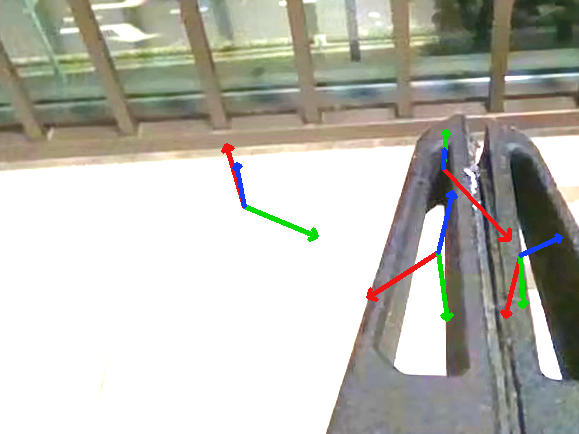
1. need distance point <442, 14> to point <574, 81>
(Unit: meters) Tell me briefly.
From point <442, 14> to point <574, 81> it is 0.22 metres.
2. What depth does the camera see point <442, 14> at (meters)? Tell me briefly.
In camera coordinates, point <442, 14> has a depth of 0.96 metres.
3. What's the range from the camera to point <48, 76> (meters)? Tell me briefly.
The camera sees point <48, 76> at a depth of 1.07 metres.
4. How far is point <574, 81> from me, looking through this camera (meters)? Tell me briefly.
Point <574, 81> lies at roughly 1.03 metres from the camera.
